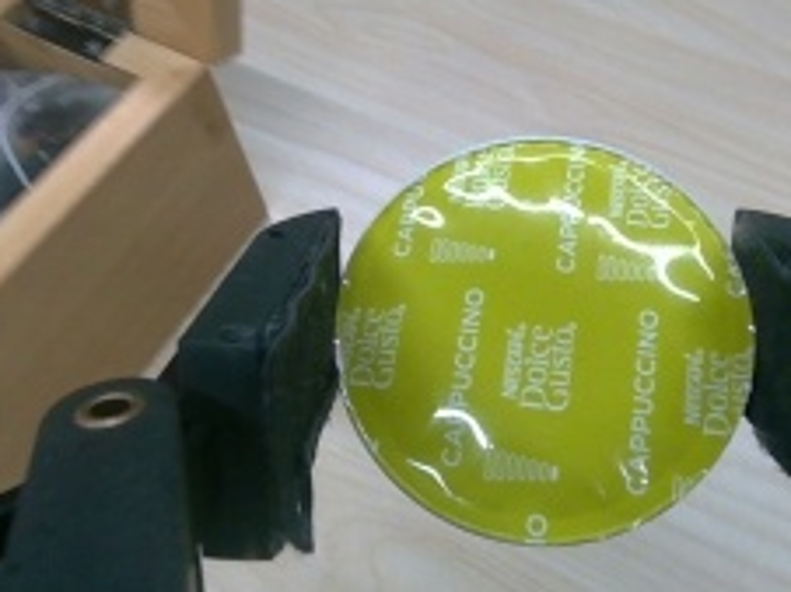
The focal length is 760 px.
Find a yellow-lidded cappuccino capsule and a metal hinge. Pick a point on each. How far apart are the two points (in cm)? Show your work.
Yellow-lidded cappuccino capsule: at (544, 327), depth: about 8.2 cm
Metal hinge: at (75, 12), depth: about 21.6 cm
Gap in the image plane: about 13.9 cm
Depth gap = 21.6 - 8.2 = 13.4 cm
Total distance = sqrt(gap in the image plane^2 + depth gap^2) = sqrt(13.9^2 + 13.4^2) = 19.3 cm
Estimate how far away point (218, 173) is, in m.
0.228
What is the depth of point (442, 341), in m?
0.083
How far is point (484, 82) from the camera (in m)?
0.298
